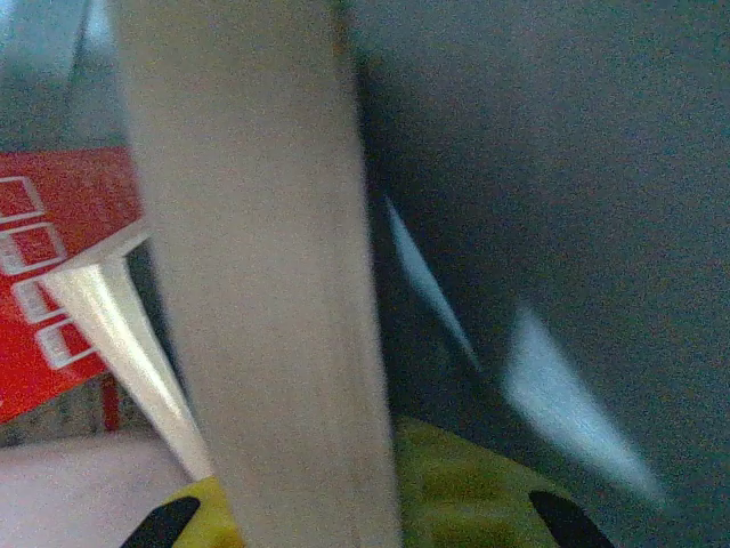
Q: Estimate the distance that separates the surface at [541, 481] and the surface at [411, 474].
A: 1.9 centimeters
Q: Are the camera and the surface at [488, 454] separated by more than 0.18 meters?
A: no
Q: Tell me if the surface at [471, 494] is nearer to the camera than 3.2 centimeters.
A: no
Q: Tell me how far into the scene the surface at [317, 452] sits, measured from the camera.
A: 6.1 centimeters
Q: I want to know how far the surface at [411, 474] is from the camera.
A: 7.0 centimeters
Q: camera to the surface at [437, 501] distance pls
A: 6.1 centimeters
